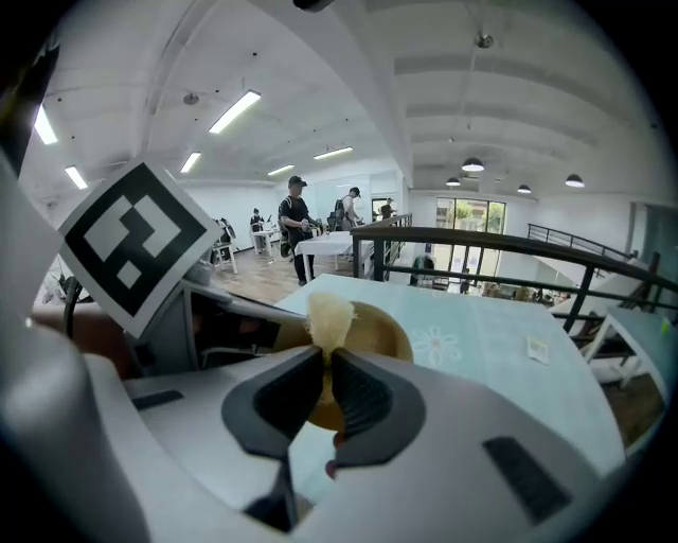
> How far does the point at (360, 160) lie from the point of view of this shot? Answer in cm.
Around 415.1 cm.
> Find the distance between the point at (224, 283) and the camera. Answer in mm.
Estimated at 2952 mm.
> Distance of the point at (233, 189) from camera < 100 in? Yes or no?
no
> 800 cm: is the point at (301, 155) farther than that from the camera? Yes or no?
no
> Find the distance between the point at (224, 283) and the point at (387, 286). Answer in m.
I'd say 3.324 m.
